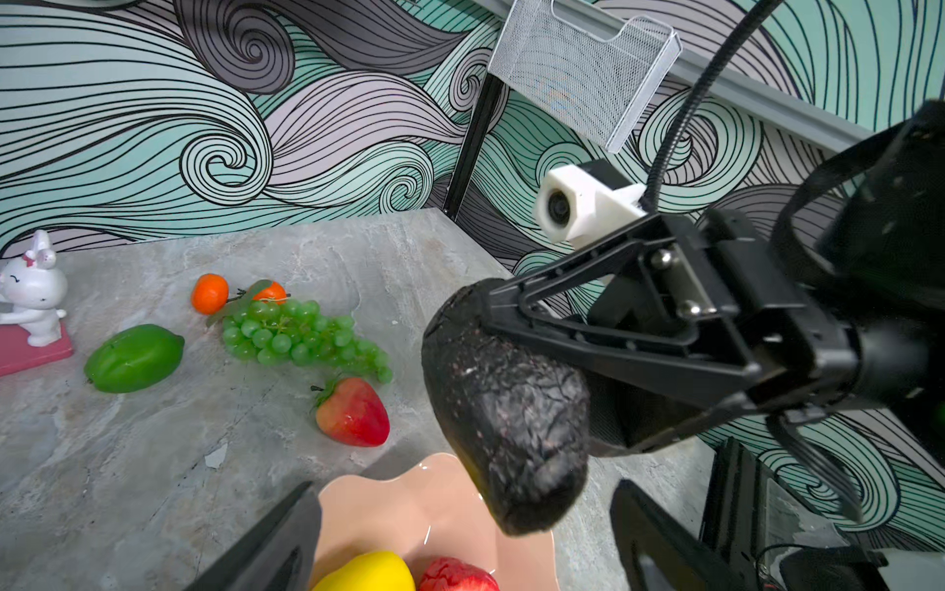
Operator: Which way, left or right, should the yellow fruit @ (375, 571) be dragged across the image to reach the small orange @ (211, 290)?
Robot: left
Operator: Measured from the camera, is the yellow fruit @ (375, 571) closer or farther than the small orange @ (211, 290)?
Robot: closer
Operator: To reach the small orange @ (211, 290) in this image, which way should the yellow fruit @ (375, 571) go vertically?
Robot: up
